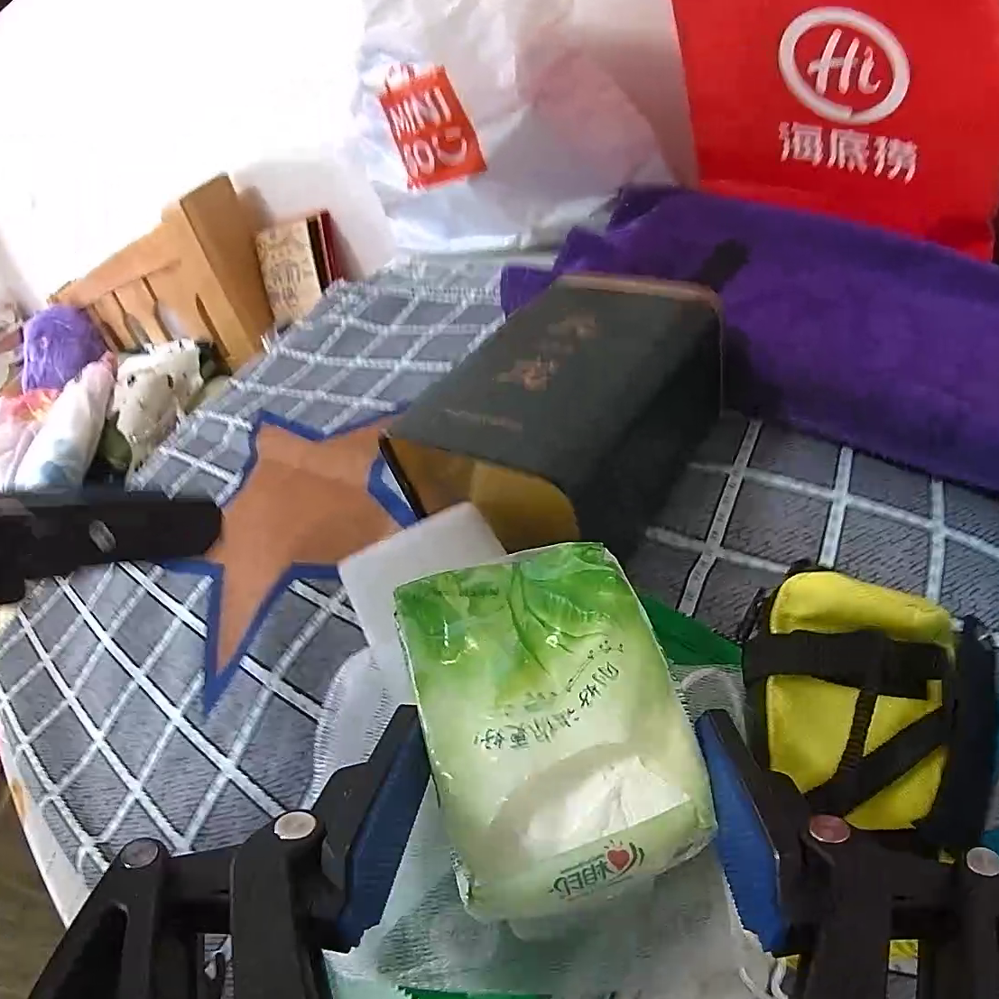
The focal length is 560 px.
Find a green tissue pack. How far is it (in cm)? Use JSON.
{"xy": [568, 775], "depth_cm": 9.5}
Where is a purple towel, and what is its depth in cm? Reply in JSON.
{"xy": [869, 339], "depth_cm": 24.9}
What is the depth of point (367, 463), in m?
0.257
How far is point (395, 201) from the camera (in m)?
0.380
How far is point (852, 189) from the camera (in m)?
0.272
